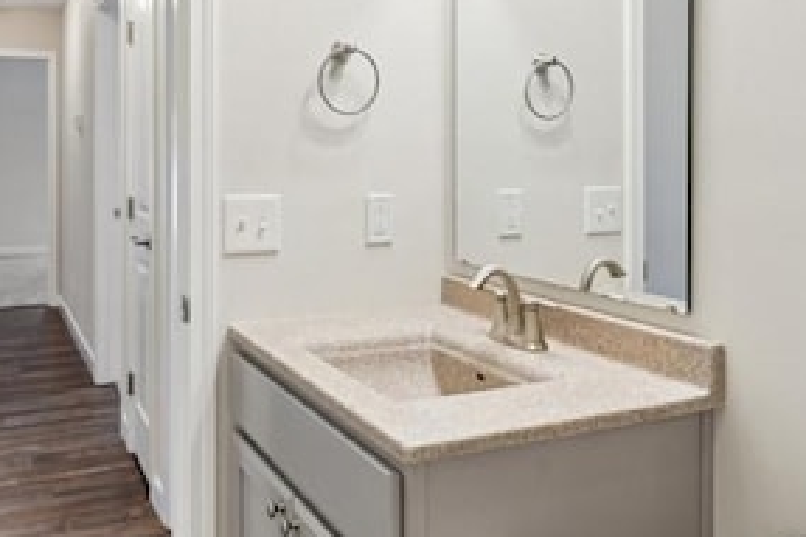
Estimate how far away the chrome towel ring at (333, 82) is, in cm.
176.7
